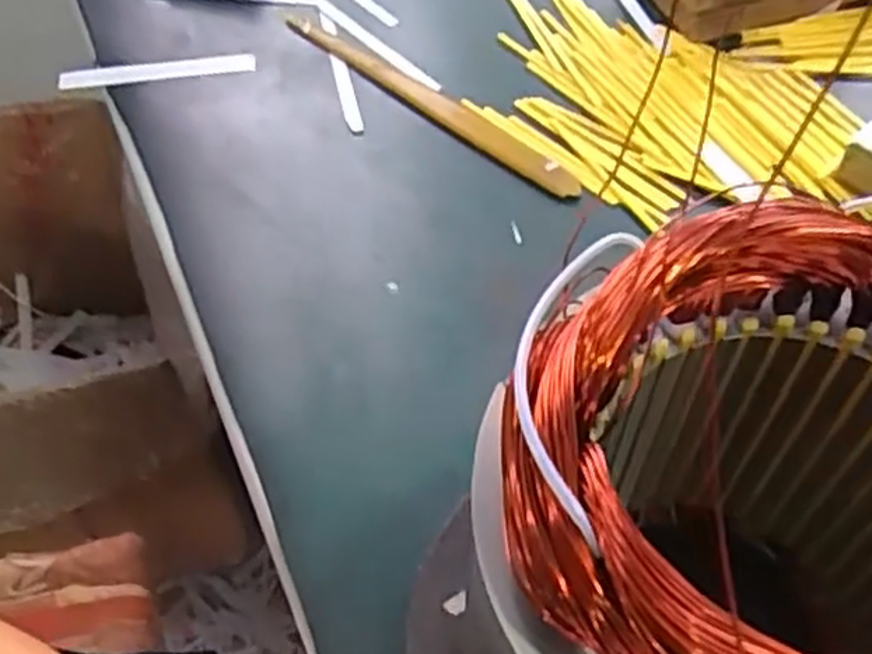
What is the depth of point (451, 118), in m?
0.49
